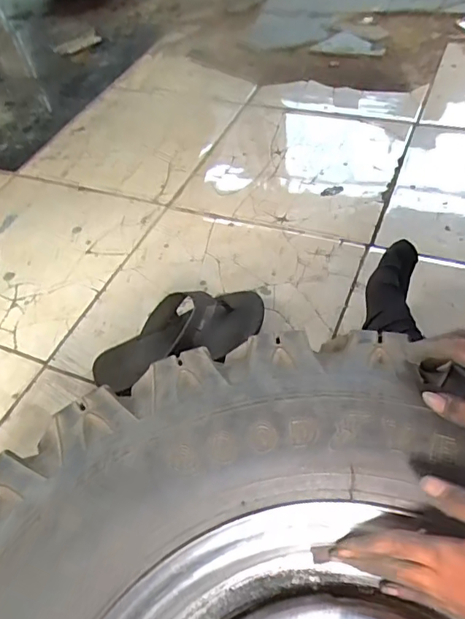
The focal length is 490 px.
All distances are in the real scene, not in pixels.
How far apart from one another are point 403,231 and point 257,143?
0.365 metres

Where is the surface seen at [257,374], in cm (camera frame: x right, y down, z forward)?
(2.3, 6.0, 45.4)

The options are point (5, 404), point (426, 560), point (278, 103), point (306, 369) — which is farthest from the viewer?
point (278, 103)

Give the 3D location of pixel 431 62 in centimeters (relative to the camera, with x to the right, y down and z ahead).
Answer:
(42.5, -52.7, 104.9)

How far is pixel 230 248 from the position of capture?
0.868 metres

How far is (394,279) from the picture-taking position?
0.672 metres

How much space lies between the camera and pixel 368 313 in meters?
0.654

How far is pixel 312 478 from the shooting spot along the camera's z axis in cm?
40.6

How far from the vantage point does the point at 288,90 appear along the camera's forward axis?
108.0 cm

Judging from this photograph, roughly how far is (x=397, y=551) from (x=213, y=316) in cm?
42.0

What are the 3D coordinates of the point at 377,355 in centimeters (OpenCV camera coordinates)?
(13.8, 4.4, 46.9)

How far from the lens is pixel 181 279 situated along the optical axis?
32.68 inches

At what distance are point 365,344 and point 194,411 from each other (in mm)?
178

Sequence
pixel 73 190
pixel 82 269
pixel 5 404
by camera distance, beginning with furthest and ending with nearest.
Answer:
pixel 73 190, pixel 82 269, pixel 5 404

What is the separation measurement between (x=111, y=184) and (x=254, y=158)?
0.290m

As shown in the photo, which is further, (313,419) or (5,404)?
(5,404)

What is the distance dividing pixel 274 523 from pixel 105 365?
1.286 feet

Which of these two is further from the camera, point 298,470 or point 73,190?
point 73,190

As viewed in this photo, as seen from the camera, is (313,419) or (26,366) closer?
(313,419)

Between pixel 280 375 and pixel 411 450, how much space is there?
12.6cm

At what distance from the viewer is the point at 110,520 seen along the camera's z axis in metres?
0.379

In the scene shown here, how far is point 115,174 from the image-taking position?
39.40 inches

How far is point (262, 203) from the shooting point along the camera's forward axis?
92.7 cm
